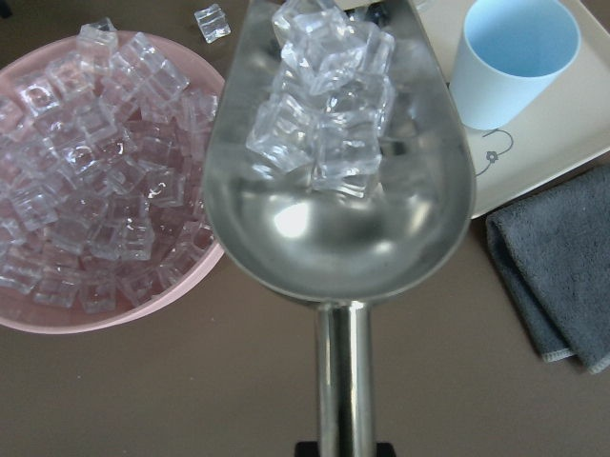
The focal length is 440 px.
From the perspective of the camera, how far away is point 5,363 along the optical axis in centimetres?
32.3

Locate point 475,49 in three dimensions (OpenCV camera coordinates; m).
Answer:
(0.128, -0.134, 0.334)

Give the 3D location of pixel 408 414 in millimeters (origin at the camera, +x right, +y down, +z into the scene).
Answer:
(70, 128, 301)

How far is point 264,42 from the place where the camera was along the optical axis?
18.7 centimetres

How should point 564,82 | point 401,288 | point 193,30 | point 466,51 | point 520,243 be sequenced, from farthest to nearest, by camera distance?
1. point 193,30
2. point 564,82
3. point 520,243
4. point 466,51
5. point 401,288

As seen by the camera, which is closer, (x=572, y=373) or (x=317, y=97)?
(x=317, y=97)

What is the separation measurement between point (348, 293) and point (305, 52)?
0.330 feet

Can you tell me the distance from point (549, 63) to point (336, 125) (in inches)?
8.57

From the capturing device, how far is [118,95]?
31.3 cm

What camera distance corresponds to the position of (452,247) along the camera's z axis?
0.16m

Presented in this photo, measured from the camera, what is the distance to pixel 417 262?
0.16 meters

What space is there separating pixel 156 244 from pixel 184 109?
99mm

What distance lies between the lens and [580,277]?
0.32m

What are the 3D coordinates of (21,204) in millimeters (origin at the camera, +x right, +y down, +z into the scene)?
(-195, -16, 302)

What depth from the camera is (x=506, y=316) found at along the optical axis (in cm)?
31.8

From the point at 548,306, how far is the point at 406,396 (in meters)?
0.12

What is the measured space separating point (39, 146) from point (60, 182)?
28 millimetres

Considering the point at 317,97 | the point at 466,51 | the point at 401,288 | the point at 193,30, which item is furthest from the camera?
the point at 193,30

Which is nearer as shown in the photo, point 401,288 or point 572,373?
point 401,288

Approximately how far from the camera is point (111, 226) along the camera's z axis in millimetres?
315

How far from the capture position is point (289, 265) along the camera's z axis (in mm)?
161

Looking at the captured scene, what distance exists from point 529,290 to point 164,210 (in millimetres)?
271

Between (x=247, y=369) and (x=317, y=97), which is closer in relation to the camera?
(x=317, y=97)
